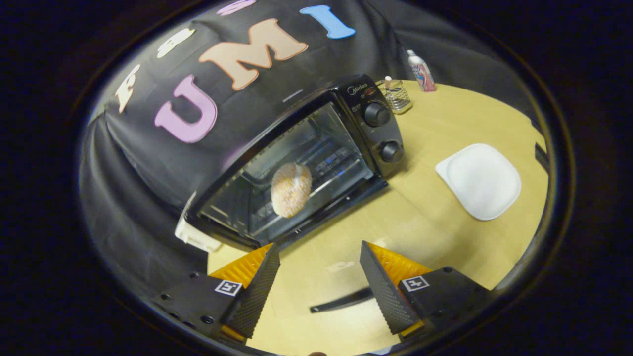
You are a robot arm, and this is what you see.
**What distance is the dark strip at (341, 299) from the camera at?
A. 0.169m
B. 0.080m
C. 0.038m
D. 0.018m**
A. 0.169m

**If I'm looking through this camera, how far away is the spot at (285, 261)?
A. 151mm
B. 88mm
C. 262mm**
C. 262mm

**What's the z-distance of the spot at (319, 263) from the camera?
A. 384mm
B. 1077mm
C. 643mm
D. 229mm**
D. 229mm

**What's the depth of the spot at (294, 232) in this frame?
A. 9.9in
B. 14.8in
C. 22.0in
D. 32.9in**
A. 9.9in

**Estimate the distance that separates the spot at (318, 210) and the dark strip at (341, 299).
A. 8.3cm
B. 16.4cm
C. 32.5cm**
B. 16.4cm

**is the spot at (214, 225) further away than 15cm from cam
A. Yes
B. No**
A. Yes

